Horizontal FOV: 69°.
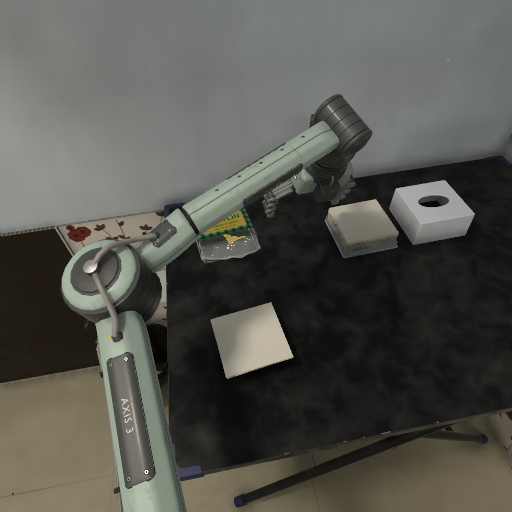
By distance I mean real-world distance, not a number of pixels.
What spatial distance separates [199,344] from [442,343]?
415 mm

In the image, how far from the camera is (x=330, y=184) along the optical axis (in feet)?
1.81

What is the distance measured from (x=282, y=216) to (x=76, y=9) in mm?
531

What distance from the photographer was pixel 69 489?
44.79 inches

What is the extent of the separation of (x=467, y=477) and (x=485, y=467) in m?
0.07

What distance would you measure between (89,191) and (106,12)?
372 mm

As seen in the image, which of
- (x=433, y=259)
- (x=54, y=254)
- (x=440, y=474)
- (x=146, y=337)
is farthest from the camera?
(x=440, y=474)

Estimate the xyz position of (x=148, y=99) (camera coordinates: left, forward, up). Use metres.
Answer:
(0.207, 0.719, 0.302)

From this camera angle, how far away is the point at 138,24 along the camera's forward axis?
0.62 meters

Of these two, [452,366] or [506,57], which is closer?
[452,366]

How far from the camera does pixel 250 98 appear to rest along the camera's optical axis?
752 mm

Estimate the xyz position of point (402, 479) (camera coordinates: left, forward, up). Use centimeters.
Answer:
(-43.8, 111.4, -66.8)

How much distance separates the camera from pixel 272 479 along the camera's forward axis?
1.13 m

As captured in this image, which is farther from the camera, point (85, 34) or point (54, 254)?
point (54, 254)

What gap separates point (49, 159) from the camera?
77.4 cm

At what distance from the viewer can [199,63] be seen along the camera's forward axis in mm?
687

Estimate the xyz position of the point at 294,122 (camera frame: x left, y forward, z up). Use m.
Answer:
(-0.083, 0.809, 0.289)

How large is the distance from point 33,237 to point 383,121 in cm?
87.1

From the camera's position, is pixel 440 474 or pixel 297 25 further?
pixel 440 474

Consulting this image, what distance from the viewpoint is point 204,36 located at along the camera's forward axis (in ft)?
2.15

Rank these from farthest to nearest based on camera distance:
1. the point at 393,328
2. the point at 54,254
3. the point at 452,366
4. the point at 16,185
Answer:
1. the point at 54,254
2. the point at 16,185
3. the point at 393,328
4. the point at 452,366

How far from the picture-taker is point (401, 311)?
0.68 metres

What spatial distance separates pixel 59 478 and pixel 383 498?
98.5 cm
